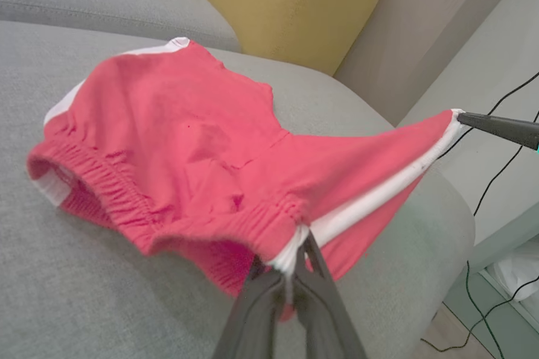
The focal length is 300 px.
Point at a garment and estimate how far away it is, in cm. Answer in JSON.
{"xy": [191, 158], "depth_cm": 22.1}
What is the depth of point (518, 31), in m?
0.819
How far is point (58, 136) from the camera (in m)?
0.165
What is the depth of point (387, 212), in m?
0.160
